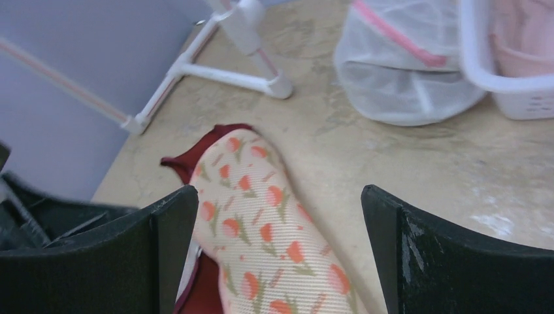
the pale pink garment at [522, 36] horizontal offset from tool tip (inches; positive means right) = +11
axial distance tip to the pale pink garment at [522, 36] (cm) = 22
